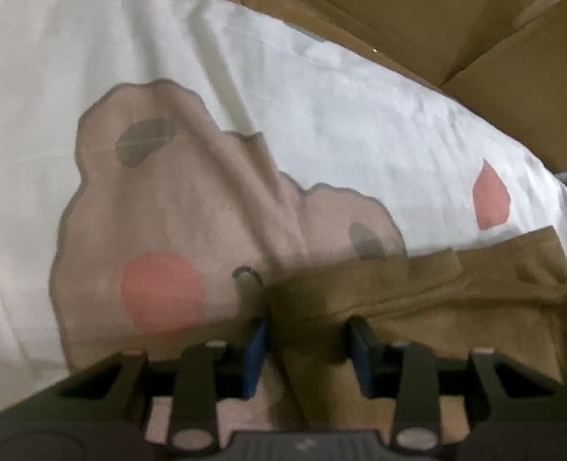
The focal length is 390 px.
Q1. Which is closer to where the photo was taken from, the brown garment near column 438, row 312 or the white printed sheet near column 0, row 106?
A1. the white printed sheet

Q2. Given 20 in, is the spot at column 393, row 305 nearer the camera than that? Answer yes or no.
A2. yes

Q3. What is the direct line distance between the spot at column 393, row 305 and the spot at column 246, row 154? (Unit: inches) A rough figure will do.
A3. 4 in

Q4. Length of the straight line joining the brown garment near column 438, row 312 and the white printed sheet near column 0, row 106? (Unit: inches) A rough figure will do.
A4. 10 in

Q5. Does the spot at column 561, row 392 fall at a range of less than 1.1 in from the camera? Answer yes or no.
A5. no

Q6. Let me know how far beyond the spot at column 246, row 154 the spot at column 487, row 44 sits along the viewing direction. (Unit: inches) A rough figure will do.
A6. 5 in

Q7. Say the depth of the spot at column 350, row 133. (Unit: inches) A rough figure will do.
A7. 10 in

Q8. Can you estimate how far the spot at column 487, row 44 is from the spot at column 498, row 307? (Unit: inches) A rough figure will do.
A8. 11 in

